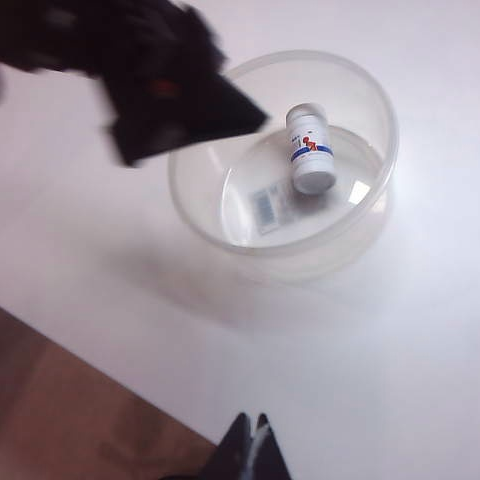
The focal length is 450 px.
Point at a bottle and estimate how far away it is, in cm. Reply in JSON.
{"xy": [307, 124], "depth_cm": 33.8}
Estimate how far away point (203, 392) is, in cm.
31.6
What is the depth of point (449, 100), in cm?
36.0
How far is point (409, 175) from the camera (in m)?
0.343
